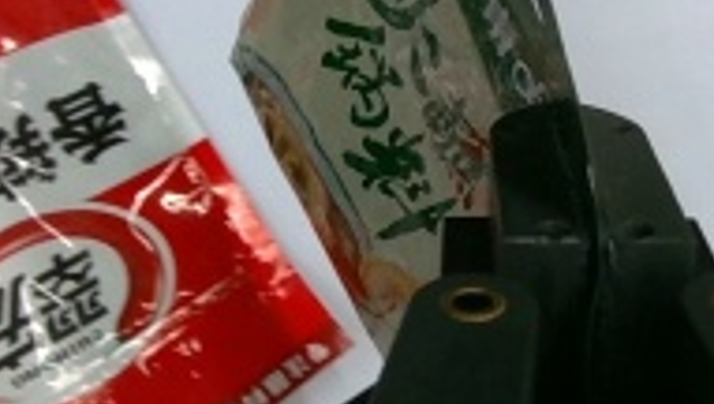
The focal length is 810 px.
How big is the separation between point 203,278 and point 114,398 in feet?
0.16

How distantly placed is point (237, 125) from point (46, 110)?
0.225ft

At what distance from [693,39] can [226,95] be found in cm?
24.4

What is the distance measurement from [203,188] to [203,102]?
0.116ft

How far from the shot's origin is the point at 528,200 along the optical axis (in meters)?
0.09

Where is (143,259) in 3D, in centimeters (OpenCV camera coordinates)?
(-7.6, 2.0, 31.6)

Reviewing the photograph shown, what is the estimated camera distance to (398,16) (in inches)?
5.12

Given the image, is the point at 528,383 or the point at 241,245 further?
the point at 241,245

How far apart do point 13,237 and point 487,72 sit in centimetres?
23.7

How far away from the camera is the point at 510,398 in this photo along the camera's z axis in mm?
60

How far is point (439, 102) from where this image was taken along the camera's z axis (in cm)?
13.1

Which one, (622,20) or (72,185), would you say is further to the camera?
(622,20)

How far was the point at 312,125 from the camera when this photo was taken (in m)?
0.18

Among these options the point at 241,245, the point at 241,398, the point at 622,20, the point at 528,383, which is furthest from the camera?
the point at 622,20

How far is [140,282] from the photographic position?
1.028 feet

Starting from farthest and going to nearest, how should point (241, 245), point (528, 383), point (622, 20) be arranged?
1. point (622, 20)
2. point (241, 245)
3. point (528, 383)

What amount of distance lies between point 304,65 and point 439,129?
4.5 centimetres

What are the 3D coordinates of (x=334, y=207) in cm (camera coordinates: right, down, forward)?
(-0.4, 0.1, 18.5)

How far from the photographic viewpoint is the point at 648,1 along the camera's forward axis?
40.1 centimetres

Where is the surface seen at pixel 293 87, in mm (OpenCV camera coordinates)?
(-13, -25, 176)

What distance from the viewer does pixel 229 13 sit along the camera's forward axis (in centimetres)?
34.3

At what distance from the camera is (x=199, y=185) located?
32.8cm

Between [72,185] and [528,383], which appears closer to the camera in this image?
[528,383]
